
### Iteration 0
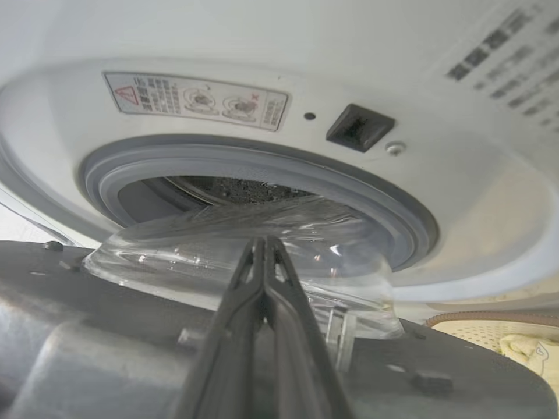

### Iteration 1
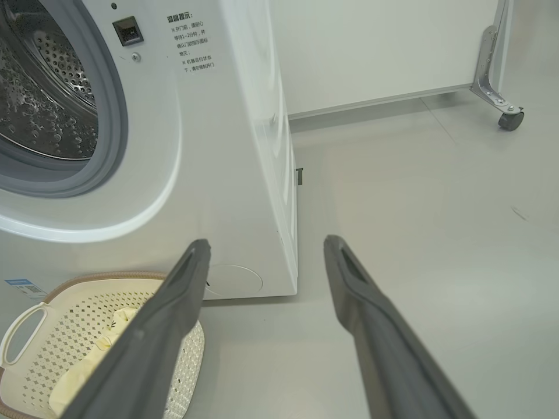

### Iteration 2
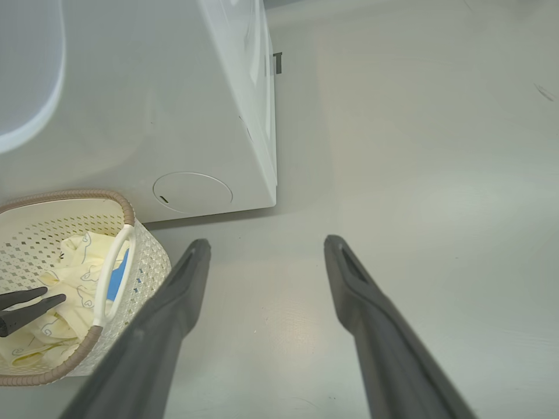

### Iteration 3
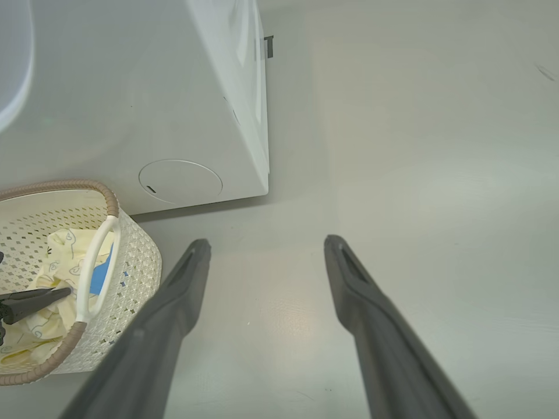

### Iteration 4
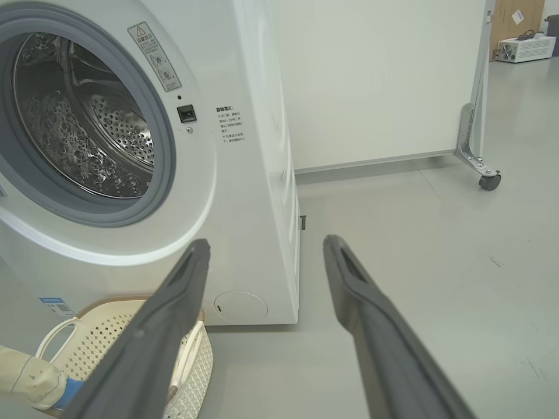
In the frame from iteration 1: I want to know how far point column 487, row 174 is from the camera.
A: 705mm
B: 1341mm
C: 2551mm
A
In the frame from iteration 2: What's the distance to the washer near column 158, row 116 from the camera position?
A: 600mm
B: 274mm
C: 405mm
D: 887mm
B
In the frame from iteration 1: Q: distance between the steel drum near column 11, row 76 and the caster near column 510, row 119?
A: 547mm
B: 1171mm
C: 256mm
B
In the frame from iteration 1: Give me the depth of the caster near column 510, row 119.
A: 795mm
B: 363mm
A
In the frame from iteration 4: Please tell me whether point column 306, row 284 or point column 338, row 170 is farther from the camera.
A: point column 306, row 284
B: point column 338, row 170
B
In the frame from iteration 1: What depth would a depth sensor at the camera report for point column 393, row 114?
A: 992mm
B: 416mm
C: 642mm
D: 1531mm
A
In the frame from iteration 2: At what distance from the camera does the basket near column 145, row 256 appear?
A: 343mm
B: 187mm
A
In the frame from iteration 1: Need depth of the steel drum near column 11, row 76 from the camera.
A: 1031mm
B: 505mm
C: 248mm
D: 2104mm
B
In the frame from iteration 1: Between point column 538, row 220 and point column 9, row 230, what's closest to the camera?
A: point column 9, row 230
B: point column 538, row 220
A
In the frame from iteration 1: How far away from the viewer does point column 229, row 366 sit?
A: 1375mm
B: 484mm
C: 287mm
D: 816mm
B
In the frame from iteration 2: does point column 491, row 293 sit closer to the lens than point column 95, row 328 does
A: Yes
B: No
B
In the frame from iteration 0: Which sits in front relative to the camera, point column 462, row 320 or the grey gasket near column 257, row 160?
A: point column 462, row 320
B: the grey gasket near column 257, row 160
B
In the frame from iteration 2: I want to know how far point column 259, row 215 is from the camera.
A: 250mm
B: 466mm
B
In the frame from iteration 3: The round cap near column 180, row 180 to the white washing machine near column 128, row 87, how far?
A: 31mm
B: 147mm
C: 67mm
B
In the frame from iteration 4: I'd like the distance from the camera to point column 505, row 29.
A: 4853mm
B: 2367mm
B
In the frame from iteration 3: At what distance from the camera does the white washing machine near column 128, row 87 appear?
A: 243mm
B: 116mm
A
